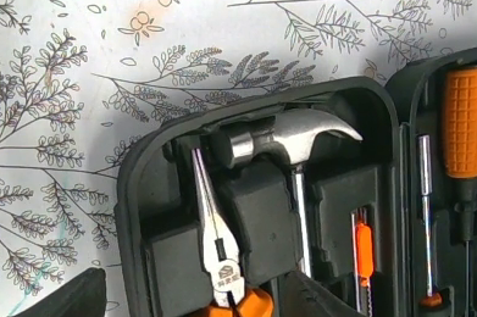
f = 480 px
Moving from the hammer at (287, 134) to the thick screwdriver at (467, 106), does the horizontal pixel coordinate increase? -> Yes.
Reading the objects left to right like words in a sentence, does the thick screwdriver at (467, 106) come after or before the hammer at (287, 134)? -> After.
